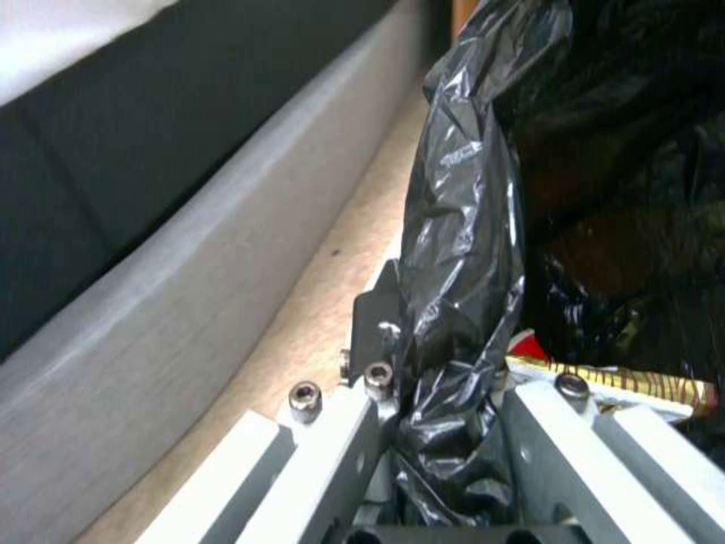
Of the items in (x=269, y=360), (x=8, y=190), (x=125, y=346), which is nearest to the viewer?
(x=8, y=190)

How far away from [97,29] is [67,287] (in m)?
0.165

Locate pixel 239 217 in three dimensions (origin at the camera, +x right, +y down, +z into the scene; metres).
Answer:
(-0.134, -0.049, 0.404)

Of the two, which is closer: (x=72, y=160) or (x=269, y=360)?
(x=72, y=160)

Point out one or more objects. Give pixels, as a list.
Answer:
- yellow striped wrapper [620, 381]
- black bag [461, 227]

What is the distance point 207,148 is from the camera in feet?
1.262

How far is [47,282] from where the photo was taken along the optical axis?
0.306 m

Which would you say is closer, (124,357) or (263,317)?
(124,357)

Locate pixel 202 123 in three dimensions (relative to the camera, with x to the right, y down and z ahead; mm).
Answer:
(-162, -118, 372)

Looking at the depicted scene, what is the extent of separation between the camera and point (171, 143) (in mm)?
353

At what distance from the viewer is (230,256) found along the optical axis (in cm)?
41.0

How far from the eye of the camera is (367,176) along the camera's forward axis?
668mm

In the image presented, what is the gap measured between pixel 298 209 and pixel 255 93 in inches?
4.90

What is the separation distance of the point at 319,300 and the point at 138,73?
0.300 meters

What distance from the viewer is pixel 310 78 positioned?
478 millimetres

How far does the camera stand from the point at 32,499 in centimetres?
34.8

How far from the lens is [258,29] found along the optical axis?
392 millimetres

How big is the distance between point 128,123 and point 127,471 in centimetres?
28.7
